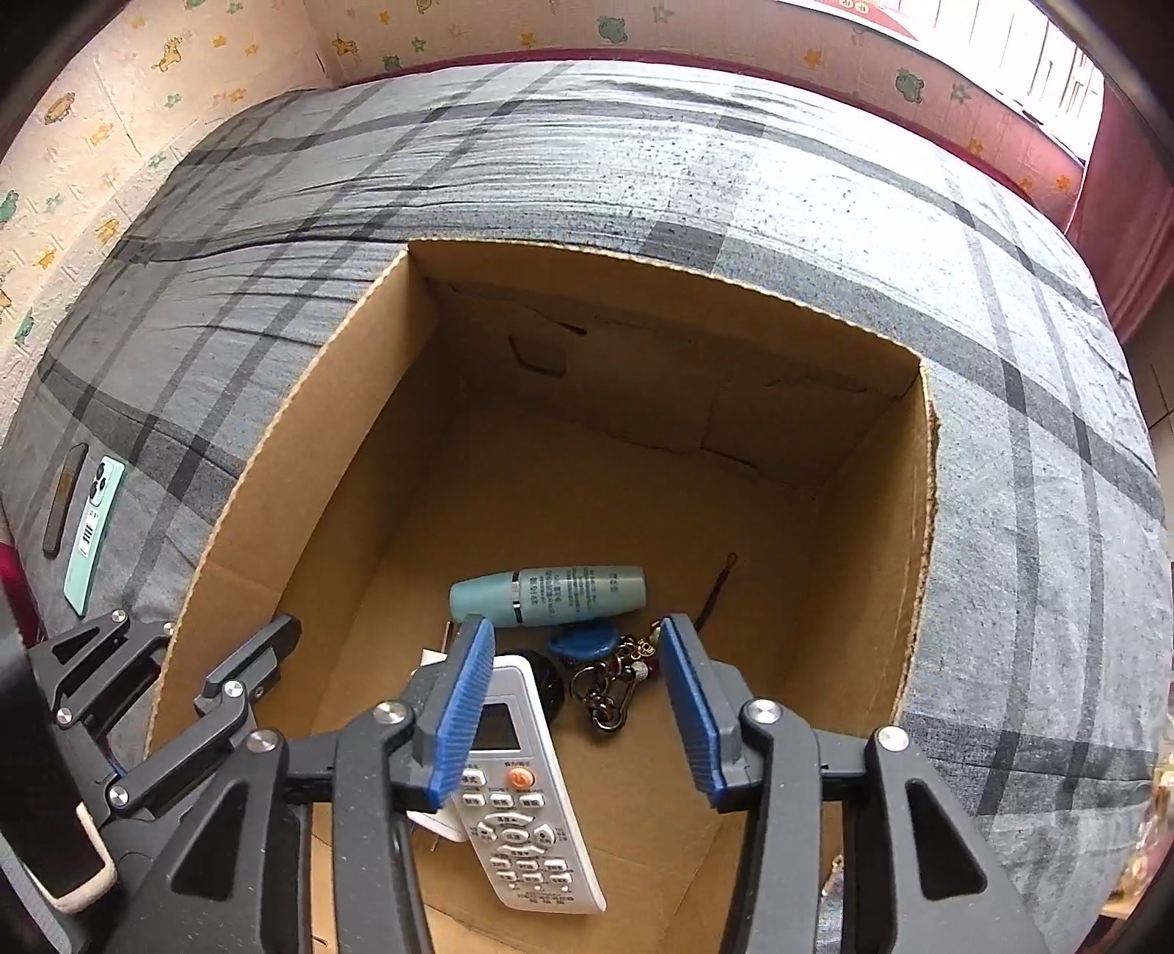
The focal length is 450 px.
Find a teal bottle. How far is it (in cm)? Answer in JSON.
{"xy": [551, 595], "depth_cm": 18.8}
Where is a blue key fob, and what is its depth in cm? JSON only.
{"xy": [584, 641], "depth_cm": 19.0}
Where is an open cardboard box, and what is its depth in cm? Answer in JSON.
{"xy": [279, 470], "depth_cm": 13.9}
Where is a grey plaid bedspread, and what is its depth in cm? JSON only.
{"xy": [661, 169], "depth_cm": 33.9}
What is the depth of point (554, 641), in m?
0.19
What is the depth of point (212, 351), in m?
0.31
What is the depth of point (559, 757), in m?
0.18
